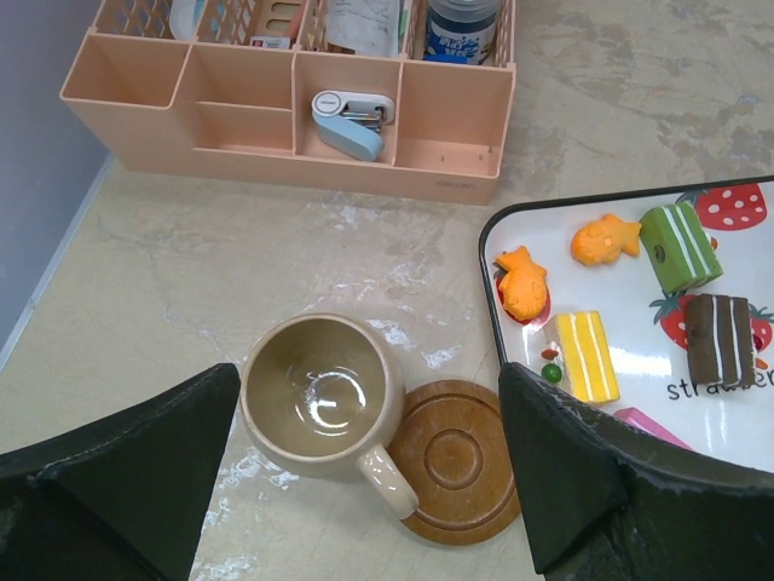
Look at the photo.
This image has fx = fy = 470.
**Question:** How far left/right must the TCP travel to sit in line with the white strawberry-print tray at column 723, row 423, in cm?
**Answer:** Best guess: 24.9 cm right.

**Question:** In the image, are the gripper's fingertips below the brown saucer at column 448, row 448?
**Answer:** No.

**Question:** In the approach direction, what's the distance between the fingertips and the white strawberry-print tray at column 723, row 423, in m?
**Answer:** The white strawberry-print tray at column 723, row 423: 0.076 m.

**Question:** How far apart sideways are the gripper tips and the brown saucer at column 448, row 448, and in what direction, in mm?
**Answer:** It's 47 mm right.

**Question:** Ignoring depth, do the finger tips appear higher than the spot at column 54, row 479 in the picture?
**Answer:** Yes.

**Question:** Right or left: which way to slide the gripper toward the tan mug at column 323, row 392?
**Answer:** Left, I think.

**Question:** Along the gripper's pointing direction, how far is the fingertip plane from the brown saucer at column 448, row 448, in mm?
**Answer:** It's 61 mm.

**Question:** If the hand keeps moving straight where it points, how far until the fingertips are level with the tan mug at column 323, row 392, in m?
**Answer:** 0.097 m.

